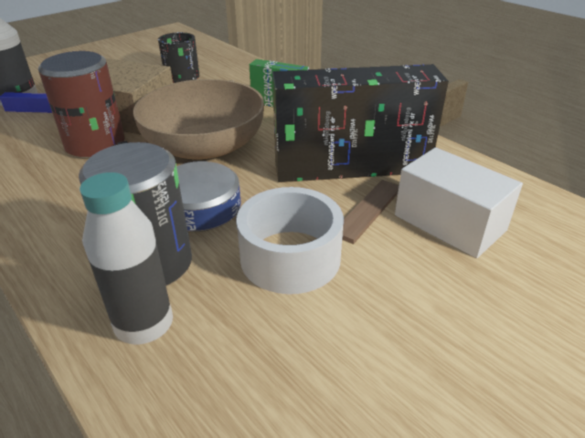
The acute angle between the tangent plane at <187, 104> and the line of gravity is 34 deg.
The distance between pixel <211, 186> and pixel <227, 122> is 197 mm.
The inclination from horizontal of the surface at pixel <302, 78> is 0 deg.
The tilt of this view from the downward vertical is 52 deg.
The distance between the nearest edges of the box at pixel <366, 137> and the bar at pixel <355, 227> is 14 mm.
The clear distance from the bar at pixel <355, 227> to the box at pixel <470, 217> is 14 mm.
